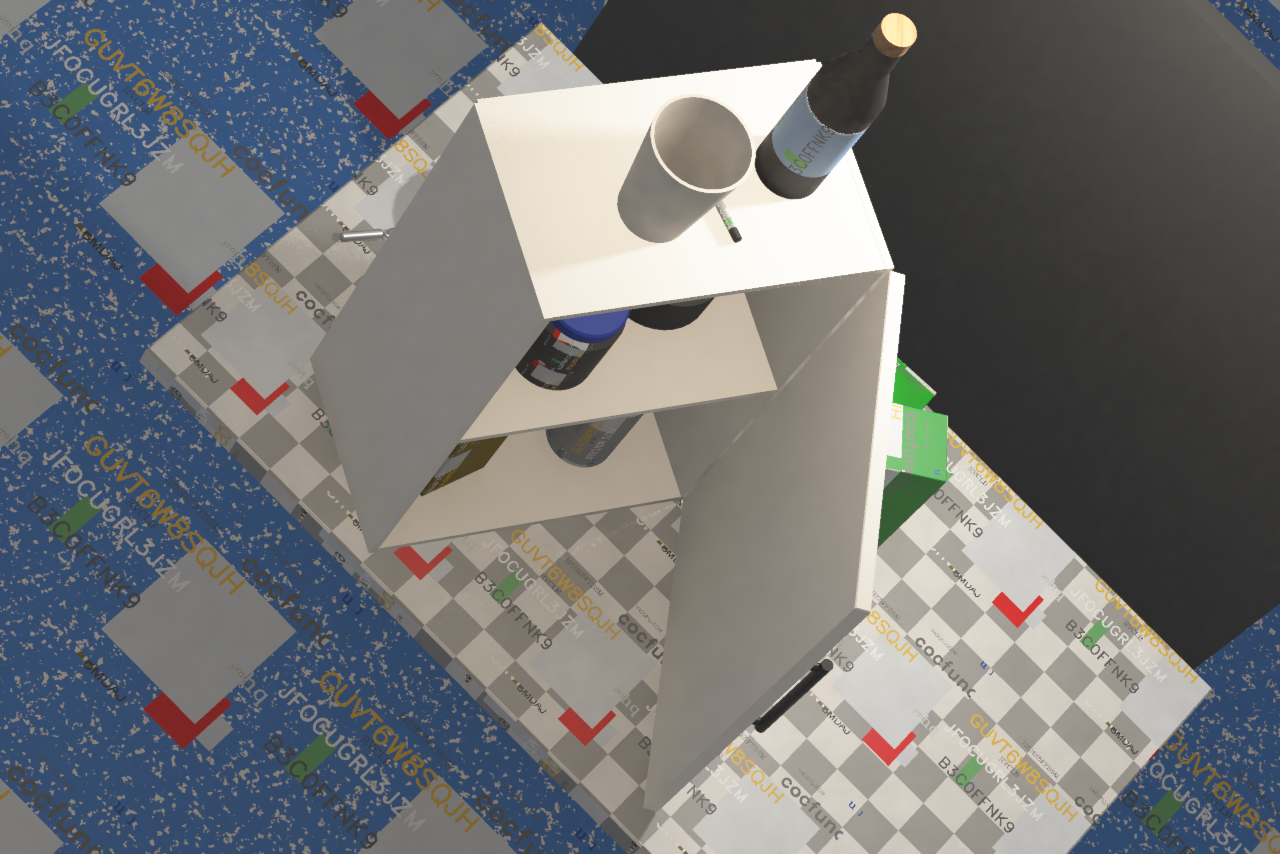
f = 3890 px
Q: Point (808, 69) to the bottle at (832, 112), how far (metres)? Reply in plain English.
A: 0.19 meters
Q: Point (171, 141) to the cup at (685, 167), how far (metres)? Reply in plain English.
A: 1.58 meters
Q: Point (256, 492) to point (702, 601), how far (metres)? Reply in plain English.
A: 1.10 meters
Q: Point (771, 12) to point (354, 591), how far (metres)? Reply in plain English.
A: 0.92 meters
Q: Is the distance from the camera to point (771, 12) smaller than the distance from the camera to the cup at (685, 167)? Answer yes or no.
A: No
